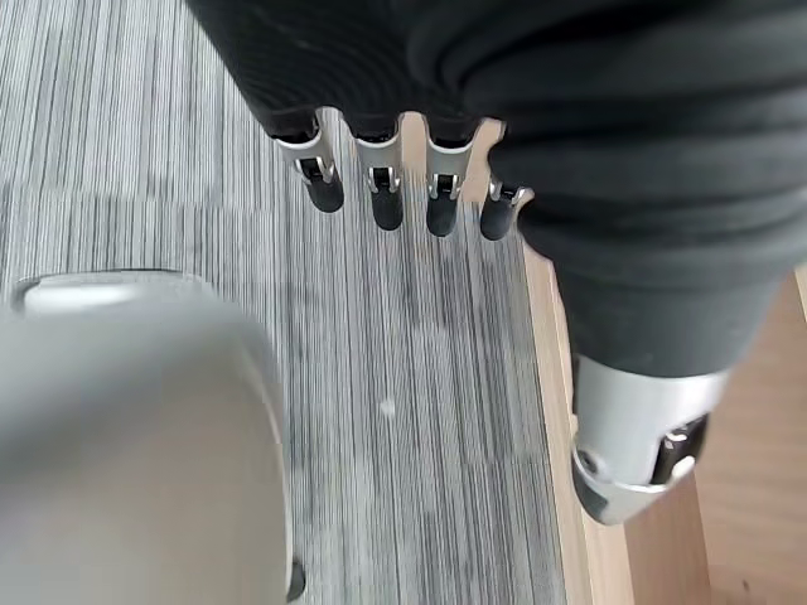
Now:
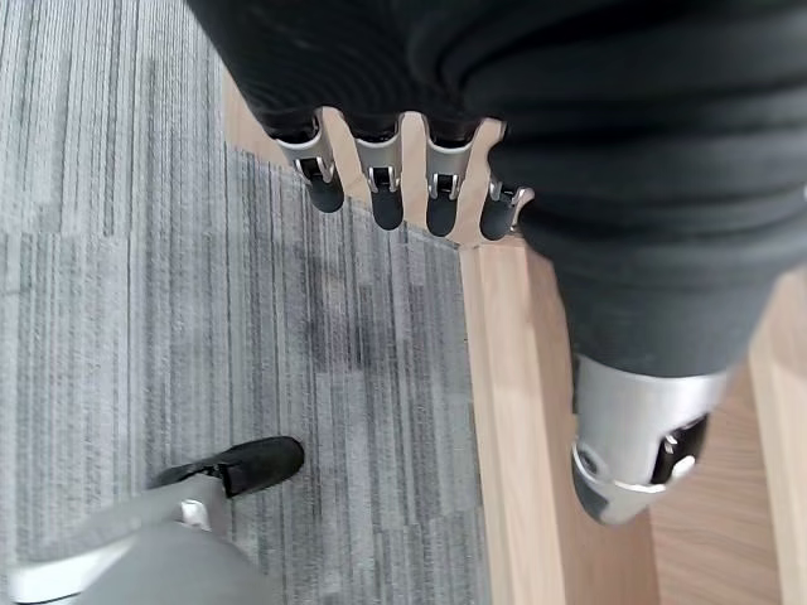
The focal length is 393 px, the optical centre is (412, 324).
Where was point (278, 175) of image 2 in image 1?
hidden
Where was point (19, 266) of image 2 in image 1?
[186, 227]
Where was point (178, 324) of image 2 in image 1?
[310, 281]
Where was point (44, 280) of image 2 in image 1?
[206, 239]
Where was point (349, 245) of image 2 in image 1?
hidden
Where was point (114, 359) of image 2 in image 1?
[261, 306]
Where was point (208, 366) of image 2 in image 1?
[332, 314]
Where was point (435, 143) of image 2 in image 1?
on the gripper
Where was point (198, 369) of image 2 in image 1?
[325, 317]
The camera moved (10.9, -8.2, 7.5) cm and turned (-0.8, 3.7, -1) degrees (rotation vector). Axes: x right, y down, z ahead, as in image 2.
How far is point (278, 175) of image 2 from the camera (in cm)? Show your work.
In image 1: hidden, so can't triangulate
Depth by eye ≈ 60.0 cm
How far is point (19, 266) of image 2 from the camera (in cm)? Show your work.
In image 1: (186, 227)
Lens distortion: small
Corrected for the turn = (186, 227) rotated by (0.8, -3.7, 1) degrees = (152, 213)
Parallax in x = 152 - 19 = 133 px
Pixels from centre = 152 - 412 = -260 px
Depth = (focal length · move right - pixels from centre · move ahead) / parallax = (393 · 10.9 - (-260) · 7.5) / 133 = (4283.7 - (-1950)) / 133 = 6233.7 / 133 = 46.9 cm
